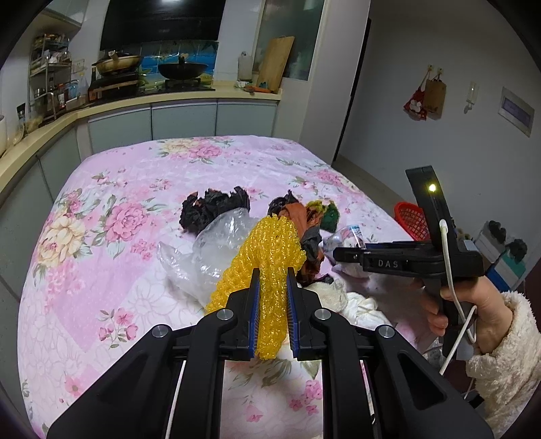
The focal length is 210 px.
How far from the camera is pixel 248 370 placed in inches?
5.79

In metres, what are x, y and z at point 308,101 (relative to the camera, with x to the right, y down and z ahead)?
(0.200, -0.640, 0.934)

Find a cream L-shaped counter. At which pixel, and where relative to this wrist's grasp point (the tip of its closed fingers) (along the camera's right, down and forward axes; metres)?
(189, 98), offset (-0.422, -0.693, 0.758)

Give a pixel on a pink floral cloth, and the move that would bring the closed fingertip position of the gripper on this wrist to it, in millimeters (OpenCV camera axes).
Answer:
(101, 209), offset (-272, -60, 125)

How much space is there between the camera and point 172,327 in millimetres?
164

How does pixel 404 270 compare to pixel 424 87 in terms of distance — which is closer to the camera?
pixel 404 270

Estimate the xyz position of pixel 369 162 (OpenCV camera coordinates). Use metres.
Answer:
(1.181, -0.732, 2.205)

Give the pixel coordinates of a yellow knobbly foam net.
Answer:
[271,249]

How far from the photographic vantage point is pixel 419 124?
149.3cm

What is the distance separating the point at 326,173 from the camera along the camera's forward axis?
471 mm

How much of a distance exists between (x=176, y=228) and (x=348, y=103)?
4.022 ft

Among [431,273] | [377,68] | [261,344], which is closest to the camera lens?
[261,344]

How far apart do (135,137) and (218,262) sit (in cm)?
107.7

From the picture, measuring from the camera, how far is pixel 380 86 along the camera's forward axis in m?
1.704

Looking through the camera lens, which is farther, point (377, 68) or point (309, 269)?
point (377, 68)

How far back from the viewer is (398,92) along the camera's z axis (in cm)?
154.6

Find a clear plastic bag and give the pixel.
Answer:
(216,243)

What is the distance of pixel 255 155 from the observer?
482mm

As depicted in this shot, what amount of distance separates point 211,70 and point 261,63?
1.307ft

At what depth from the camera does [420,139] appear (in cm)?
154.9

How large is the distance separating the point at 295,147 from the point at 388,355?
2.037 feet
